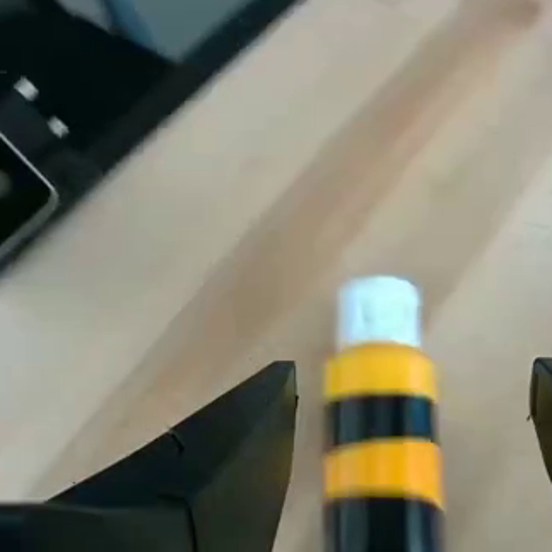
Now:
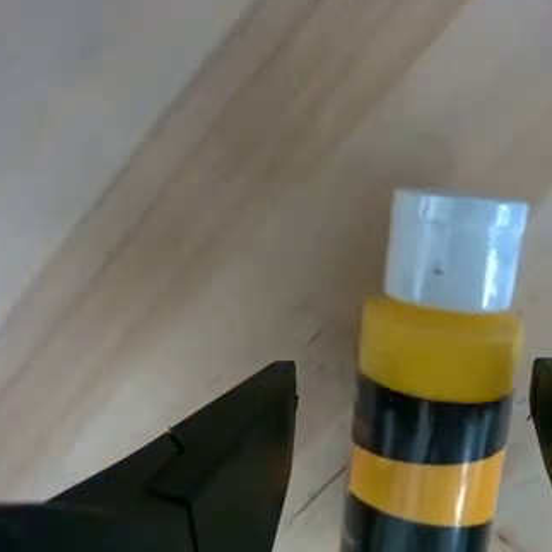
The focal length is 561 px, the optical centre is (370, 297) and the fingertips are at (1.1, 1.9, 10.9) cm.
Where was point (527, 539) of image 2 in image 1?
out of view
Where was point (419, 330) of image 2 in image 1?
[362, 357]
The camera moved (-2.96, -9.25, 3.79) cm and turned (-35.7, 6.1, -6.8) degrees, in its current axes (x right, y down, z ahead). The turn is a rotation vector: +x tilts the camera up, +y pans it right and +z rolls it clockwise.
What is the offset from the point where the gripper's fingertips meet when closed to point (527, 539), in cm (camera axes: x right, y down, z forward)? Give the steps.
Same point in image 1: out of view, so can't triangulate
Depth ~ 15.2 cm
Right of the camera = (x - centre x) * depth / focal length = (527 - 370) * 15.2 / 561 = 4.3 cm
Down from the camera = (y - centre y) * depth / focal length = (539 - 297) * 15.2 / 561 = 6.6 cm
From the fingertips = (right, down, depth) - fingertips = (4.3, 6.6, 15.2) - (1.1, 1.9, 10.9) = (3.2, 4.7, 4.3) cm
Is that point where the fingertips would close? no
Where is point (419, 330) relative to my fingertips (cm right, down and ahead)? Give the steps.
Same point in image 1: (362, 357)
Lens distortion: small
Corrected for the turn = (362, 357) rotated by (35.7, -6.1, 6.8) degrees = (310, -28)
Disparity in y = -28 - 330 = -358 px
Pixels from centre = -28 - 297 = -325 px
Depth = (focal length * move down - pixels from centre * move ahead) / disparity = (561 * (-9.25) - (-325) * 3.79) / (-358) = (-5189.25 - (-1231.75)) / (-358) = -3957.5 / (-358) = 11.1 cm
Right of the camera = (x - centre x) * depth / focal length = (419 - 370) * 11.1 / 561 = 1.0 cm
Down from the camera = (y - centre y) * depth / focal length = (330 - 297) * 11.1 / 561 = 0.7 cm
From the fingertips = (right, down, depth) - fingertips = (1.0, 0.7, 11.1) - (1.1, 1.9, 10.9) = (-0.1, -1.2, 0.2) cm
Is that point where the fingertips would close? maybe
